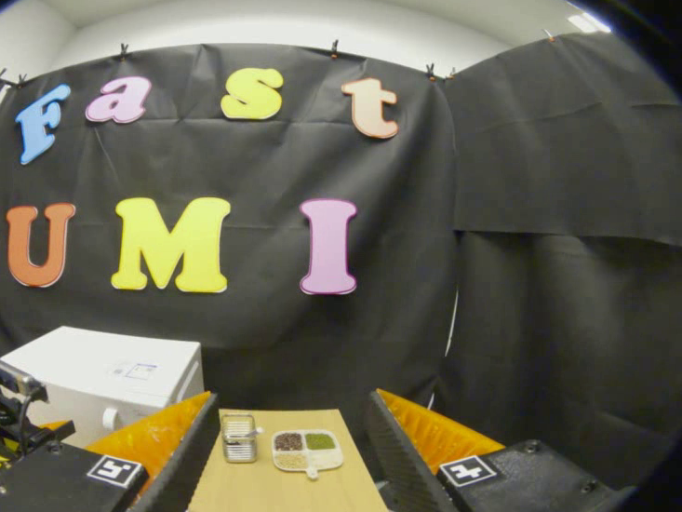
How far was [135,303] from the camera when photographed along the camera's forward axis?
2.328 ft

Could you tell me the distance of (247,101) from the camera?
81.1 cm

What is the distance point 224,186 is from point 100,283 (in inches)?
19.86

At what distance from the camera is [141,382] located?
14.95 inches

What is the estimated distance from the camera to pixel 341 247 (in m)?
0.867

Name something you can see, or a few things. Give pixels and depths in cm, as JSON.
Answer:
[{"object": "microwave", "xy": [110, 377], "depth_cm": 36.3}, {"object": "basket", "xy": [240, 438], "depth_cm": 48.5}]

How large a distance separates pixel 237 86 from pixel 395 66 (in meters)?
0.631

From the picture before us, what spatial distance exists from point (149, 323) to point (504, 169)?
118.9 centimetres

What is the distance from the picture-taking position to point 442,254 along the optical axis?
948 millimetres

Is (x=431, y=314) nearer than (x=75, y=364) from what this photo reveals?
No

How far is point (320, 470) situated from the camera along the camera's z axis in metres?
0.465

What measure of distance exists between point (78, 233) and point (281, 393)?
0.851m

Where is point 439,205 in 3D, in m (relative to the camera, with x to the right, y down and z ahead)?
(0.337, -0.196, 0.953)

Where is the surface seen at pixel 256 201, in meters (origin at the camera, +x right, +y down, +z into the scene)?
(-0.240, -0.183, 0.826)

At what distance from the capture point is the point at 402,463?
0.085 meters

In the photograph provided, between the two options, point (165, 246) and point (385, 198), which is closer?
point (165, 246)

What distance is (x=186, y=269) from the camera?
0.765m

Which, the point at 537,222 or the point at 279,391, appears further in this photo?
the point at 279,391
